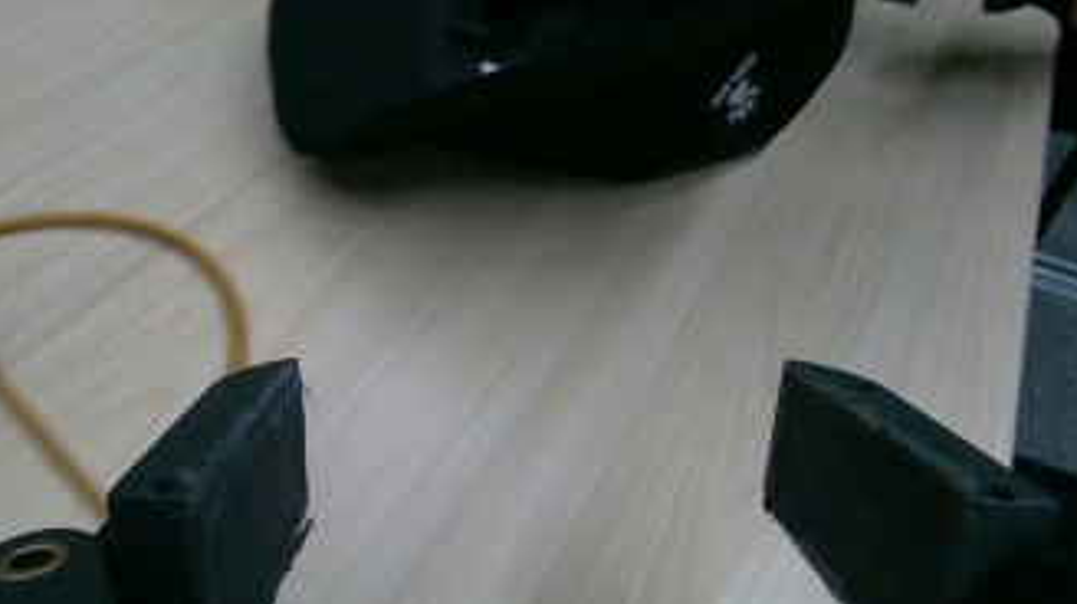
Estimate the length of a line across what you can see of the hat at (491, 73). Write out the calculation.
Actual size ≈ 22.4 cm
Endpoints: (274, 73), (825, 73)
Apparent size = 825 - 274 = 551 px
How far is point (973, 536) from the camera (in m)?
0.066
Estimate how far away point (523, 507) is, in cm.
20.3
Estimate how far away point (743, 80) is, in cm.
27.6
